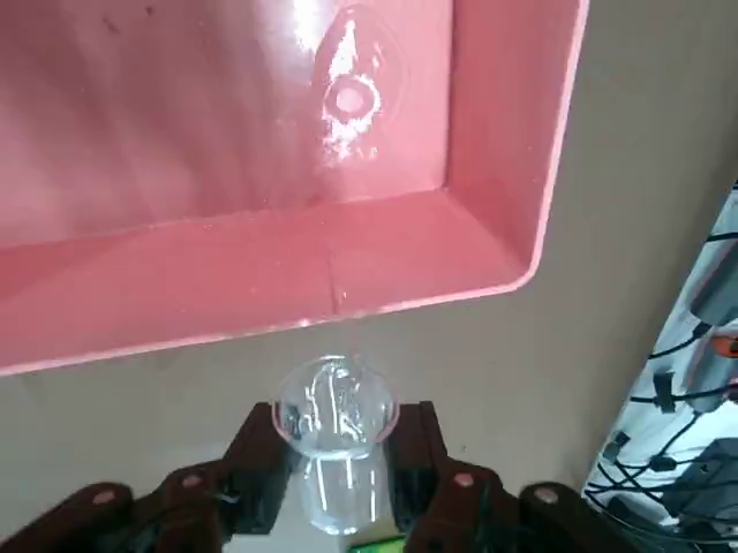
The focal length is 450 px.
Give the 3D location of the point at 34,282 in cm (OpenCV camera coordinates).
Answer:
(-17.6, 0.1, 23.0)

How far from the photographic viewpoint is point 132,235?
262mm

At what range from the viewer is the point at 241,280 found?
226 millimetres

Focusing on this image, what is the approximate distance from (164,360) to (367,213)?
0.624ft

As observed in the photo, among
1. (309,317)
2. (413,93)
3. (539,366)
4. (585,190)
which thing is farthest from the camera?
(539,366)

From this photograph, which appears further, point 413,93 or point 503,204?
point 413,93

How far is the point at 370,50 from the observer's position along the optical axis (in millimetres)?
236

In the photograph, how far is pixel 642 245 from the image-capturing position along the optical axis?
365 millimetres

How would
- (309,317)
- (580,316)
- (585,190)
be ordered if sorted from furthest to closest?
(580,316) > (585,190) > (309,317)

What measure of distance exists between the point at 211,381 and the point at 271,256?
16.2 centimetres

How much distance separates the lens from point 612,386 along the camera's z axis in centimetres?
47.4

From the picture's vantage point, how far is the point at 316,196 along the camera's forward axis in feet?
0.908

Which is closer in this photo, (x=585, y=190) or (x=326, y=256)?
(x=326, y=256)

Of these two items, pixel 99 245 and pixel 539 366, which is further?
pixel 539 366

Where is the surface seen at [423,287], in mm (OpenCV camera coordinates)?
(25, 3, 215)

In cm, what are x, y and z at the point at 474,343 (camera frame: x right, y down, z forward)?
(8.9, 5.5, 38.9)

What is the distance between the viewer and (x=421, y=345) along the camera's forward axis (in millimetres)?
377

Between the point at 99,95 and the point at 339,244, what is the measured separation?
14.2 centimetres

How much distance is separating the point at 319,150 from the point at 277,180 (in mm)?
31

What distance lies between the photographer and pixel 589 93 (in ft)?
0.915

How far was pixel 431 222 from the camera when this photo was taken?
10.28 inches

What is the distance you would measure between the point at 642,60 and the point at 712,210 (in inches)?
6.21

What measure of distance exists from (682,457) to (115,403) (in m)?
0.683
